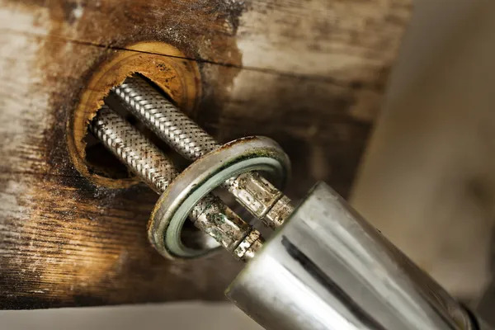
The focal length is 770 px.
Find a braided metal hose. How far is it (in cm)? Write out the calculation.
Pixel: (200, 147)
Opposite edges: (122, 84), (284, 218)
Size in the image = √((284 - 122)² + (218 - 84)²) = 210 px
Actual size ≈ 6.5 cm
Depth = focal length · actual size / size in the image = 770 · 6.5 / 210 = 23.8 cm
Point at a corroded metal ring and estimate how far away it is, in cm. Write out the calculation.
Pixel: (205, 184)
Opposite edges: (149, 237), (271, 139)
Size in the image = √((271 - 149)² + (237 - 139)²) = 156 px
Actual size ≈ 4.6 cm
Depth = focal length · actual size / size in the image = 770 · 4.6 / 156 = 22.7 cm
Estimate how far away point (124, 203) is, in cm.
26.5
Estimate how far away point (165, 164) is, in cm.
24.0
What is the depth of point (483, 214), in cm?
30.8
